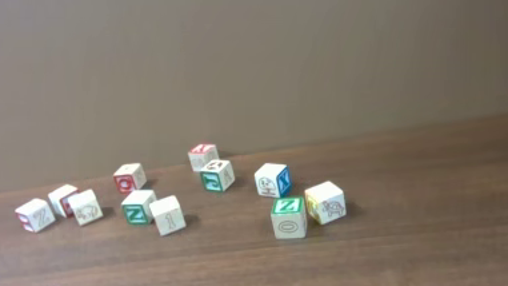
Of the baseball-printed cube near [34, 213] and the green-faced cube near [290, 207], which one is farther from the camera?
baseball-printed cube
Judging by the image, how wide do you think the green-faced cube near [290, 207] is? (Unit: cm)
3.4
